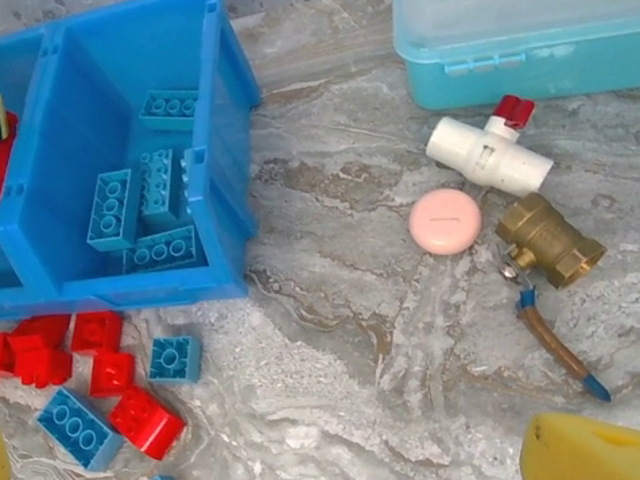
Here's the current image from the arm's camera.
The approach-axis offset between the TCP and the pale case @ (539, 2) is 28.5 centimetres.
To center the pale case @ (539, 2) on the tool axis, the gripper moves 17.3 centimetres to the right and 7.0 centimetres up.
